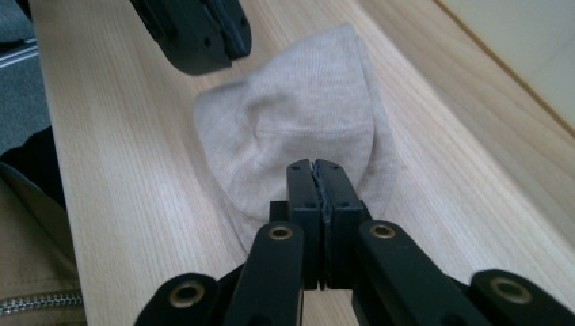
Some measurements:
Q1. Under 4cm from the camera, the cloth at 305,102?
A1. no

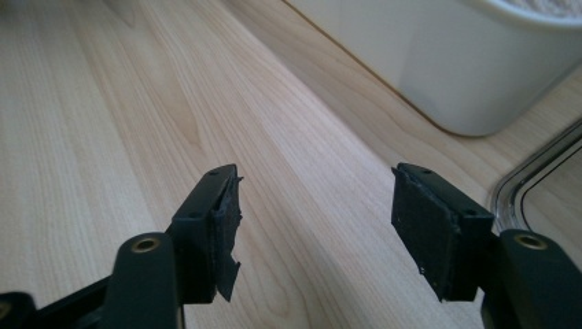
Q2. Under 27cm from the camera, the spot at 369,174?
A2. yes

